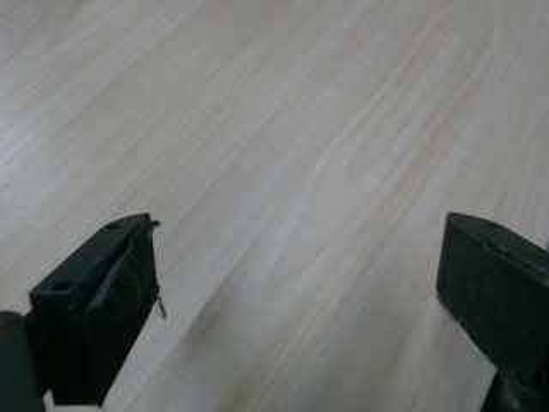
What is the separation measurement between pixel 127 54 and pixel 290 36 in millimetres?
82

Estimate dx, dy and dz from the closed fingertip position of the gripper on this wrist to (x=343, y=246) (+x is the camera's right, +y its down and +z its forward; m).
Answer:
(0.015, 0.006, 0.010)

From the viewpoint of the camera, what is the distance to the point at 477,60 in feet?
0.526

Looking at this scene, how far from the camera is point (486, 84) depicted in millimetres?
153

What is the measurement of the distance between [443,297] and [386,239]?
2.4 cm

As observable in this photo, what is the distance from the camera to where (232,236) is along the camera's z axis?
0.129 metres

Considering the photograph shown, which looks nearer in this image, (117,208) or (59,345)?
(59,345)

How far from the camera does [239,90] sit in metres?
0.164

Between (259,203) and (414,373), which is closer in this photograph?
(414,373)

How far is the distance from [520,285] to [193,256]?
0.305ft

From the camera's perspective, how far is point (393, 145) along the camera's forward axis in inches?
5.59

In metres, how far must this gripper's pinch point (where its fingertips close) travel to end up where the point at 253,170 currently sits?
0.038

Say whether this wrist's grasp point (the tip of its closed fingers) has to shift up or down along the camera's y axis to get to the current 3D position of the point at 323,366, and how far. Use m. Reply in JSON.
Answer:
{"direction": "down", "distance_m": 0.038}

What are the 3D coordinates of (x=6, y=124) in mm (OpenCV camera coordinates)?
(-123, -37, 167)

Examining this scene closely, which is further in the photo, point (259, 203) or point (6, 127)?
point (6, 127)

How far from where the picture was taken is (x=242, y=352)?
4.30 inches

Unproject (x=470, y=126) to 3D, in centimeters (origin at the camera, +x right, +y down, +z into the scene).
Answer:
(7.5, -3.1, 14.3)

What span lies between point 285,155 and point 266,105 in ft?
0.092

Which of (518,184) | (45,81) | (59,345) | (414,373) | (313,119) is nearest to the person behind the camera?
(59,345)

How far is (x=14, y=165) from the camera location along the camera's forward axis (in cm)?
15.4

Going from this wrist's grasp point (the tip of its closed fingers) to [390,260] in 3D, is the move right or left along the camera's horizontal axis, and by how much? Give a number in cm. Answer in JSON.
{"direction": "right", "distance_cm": 2.9}

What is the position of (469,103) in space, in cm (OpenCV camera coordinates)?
(7.7, -4.1, 14.9)

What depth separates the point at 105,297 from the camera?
0.068 metres

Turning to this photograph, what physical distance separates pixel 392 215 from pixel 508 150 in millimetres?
52

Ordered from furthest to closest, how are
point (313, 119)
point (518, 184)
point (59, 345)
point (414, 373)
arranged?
1. point (313, 119)
2. point (518, 184)
3. point (414, 373)
4. point (59, 345)

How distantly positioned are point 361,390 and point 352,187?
66 mm

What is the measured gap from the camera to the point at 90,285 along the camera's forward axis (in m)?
0.066
